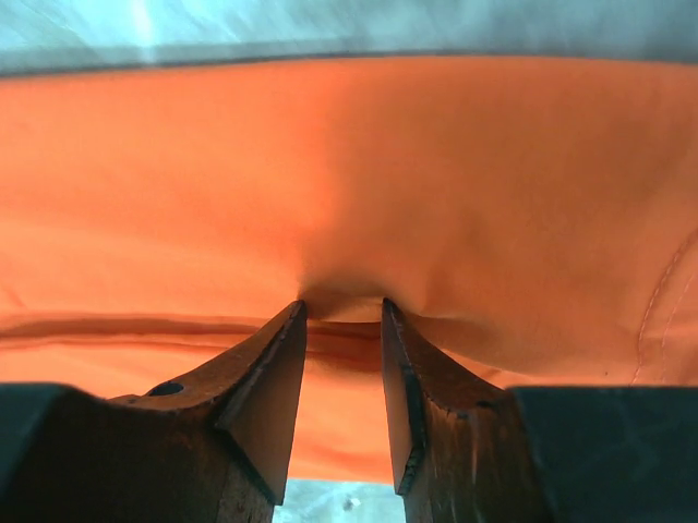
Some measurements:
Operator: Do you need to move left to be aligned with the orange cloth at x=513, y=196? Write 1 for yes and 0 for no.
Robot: 0
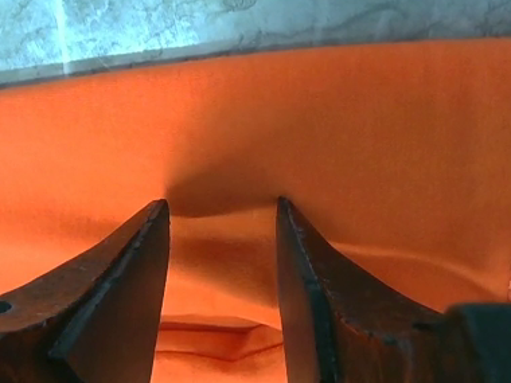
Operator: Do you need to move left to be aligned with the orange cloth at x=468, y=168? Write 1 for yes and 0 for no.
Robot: 0
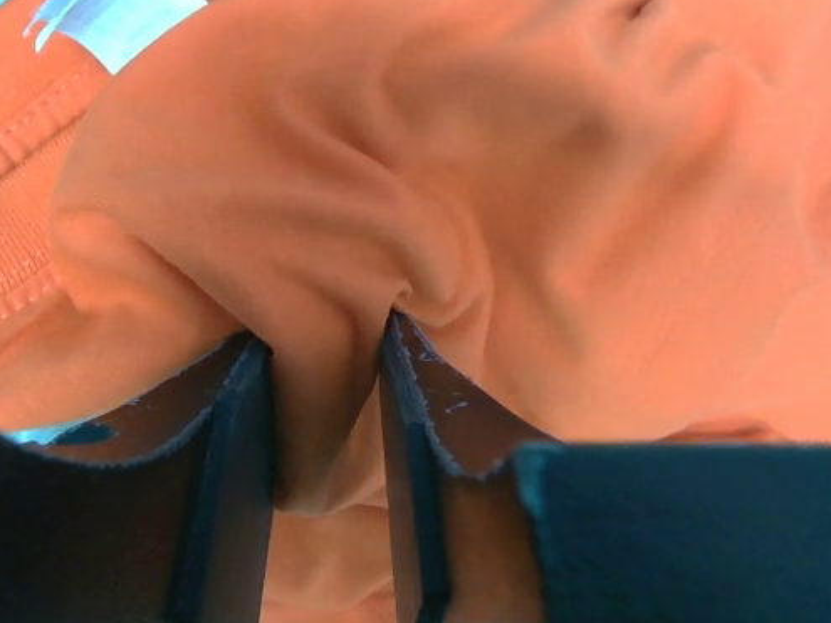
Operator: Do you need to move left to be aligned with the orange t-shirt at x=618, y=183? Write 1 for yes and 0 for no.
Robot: 0
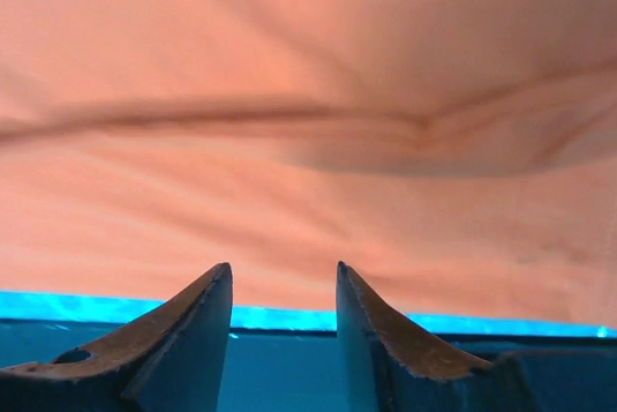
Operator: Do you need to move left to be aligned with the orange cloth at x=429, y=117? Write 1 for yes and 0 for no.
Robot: 0
